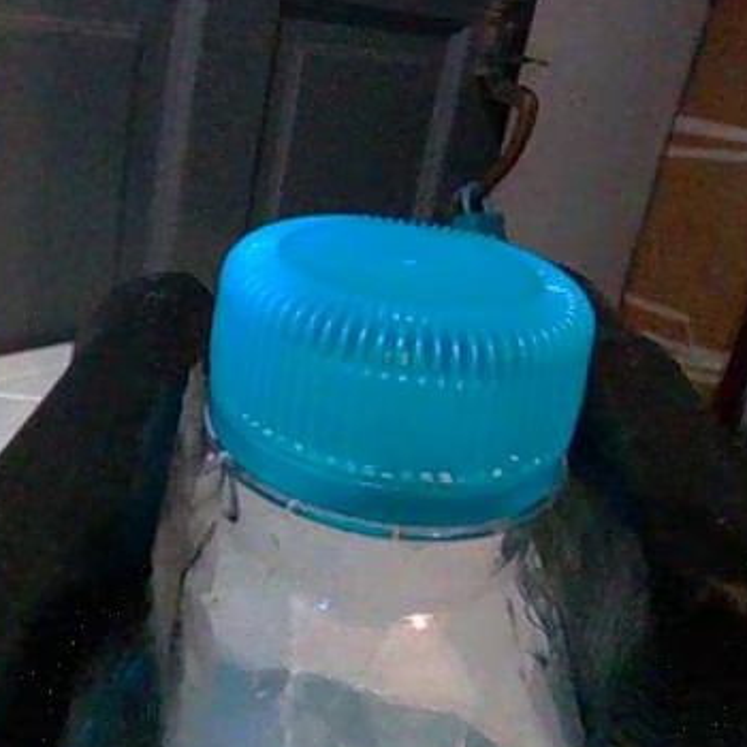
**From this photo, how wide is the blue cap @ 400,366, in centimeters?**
3 centimeters

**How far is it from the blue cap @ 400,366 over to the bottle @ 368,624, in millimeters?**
23 millimeters

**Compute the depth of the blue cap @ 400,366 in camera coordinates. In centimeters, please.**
6 centimeters

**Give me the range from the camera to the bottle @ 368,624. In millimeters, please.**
67 millimeters

